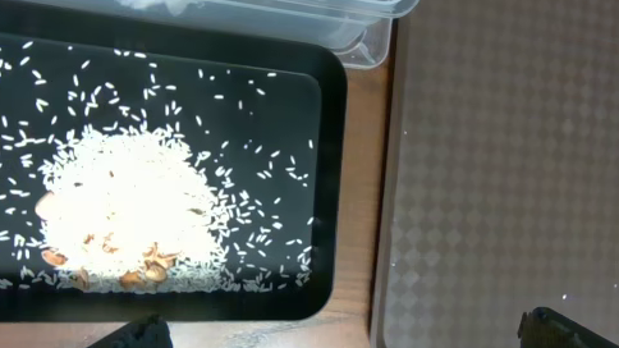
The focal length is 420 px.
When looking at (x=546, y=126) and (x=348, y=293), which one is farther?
(x=546, y=126)

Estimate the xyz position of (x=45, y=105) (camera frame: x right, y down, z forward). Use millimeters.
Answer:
(-175, -45, 291)

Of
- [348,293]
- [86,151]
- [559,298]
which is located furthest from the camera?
[559,298]

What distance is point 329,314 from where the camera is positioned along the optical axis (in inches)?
12.60

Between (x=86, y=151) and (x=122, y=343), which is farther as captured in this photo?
(x=86, y=151)

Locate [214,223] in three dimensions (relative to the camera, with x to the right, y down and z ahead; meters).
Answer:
(-0.068, 0.036, 0.307)

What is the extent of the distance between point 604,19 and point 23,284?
20.53 inches

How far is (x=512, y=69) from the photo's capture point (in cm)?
35.3

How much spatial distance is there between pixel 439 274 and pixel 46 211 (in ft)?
0.960

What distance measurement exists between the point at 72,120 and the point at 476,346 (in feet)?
1.170

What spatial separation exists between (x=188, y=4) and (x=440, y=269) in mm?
267

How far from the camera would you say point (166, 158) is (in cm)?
30.3

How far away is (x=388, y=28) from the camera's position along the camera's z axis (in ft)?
1.069

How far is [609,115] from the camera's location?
36.9 cm

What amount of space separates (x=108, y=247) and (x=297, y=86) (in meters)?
0.176

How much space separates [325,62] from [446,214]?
0.518ft

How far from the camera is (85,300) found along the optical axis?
289 millimetres

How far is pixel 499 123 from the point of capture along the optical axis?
0.349 m

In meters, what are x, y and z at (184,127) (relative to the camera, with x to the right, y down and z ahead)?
(-0.088, -0.033, 0.306)

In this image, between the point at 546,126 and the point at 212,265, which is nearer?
the point at 212,265

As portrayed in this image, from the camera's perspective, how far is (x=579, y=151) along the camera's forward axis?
363 millimetres

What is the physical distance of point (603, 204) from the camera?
0.365m

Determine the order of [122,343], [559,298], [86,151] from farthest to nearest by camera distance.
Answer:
[559,298] > [86,151] > [122,343]
